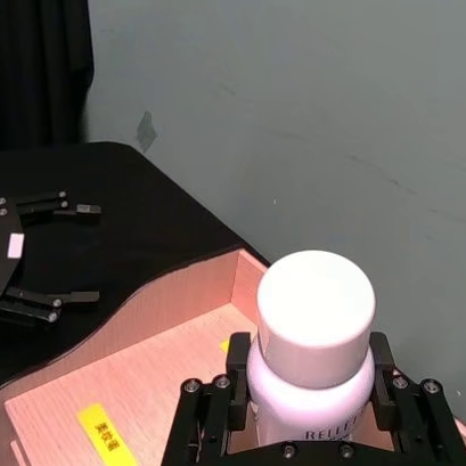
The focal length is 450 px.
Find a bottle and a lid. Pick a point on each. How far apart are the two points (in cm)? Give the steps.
Bottle: pixel (309, 360), depth ≈ 12.0 cm
Lid: pixel (315, 294), depth ≈ 12.8 cm
Gap across the image ≈ 1.6 cm
Depth gap = 12.8 - 12.0 = 0.8 cm
Straight-line distance = √(gap across the image² + depth gap²) = √(1.6² + 0.8²) = 1.8 cm
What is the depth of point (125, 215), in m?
0.63
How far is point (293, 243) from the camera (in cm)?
56.2
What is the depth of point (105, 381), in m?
0.29
